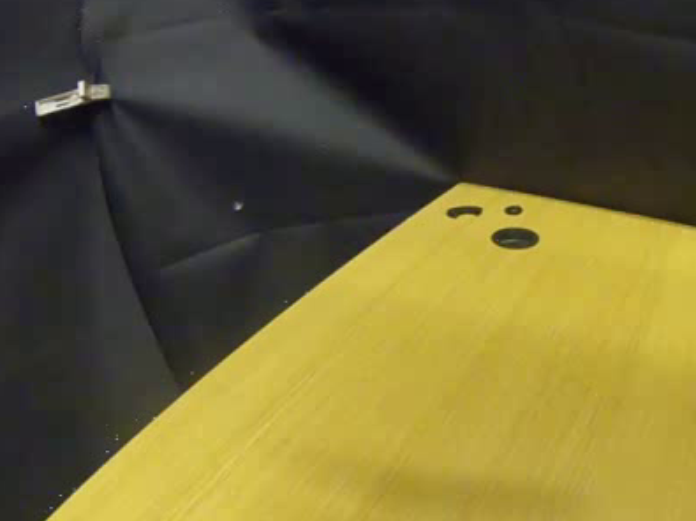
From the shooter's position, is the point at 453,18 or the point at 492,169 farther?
the point at 492,169

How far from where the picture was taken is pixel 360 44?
26.05 inches

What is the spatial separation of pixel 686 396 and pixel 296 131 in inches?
23.59

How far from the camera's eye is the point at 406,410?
394 millimetres

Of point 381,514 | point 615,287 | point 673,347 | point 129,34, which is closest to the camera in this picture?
point 381,514

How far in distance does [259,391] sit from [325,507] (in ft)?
0.446

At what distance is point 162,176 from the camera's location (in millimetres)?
741

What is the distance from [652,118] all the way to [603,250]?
0.586 ft

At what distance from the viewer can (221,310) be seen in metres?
0.817

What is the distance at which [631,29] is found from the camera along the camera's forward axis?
469 millimetres

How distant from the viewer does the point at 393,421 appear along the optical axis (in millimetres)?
386

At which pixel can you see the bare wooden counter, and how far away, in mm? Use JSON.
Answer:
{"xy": [555, 418], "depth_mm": 363}

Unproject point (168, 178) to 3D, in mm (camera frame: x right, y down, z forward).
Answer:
(-253, -128, 745)

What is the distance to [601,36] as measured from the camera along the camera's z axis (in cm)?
49.4

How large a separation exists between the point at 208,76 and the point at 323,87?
0.517 feet

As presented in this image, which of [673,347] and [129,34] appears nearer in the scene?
[673,347]

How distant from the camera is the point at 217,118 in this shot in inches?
28.87

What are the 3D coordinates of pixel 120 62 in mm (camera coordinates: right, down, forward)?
(-322, -291, 663)
